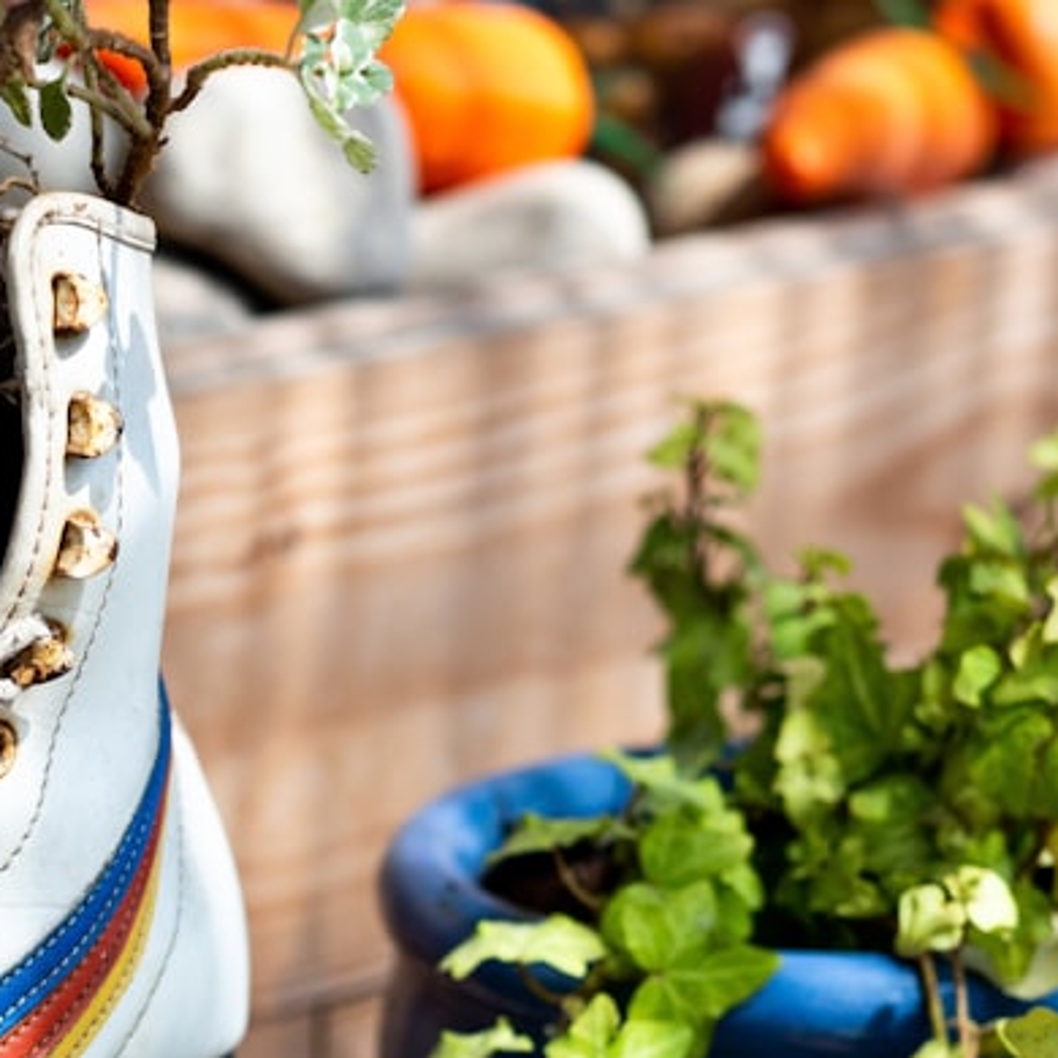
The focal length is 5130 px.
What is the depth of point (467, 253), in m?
1.349
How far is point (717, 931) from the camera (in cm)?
104.3
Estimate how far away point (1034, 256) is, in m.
1.401
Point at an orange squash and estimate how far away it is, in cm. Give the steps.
Pixel: (877, 120)
Edge pixels: (763, 153), (986, 93)
Span in the image = sqrt((986 - 763)^2 + (153 - 93)^2) = 231 px
Real span ≈ 6.4 cm
Distance from the camera = focal length * real span / span in the image = 5130 * 6.4 / 231 = 142.1 cm
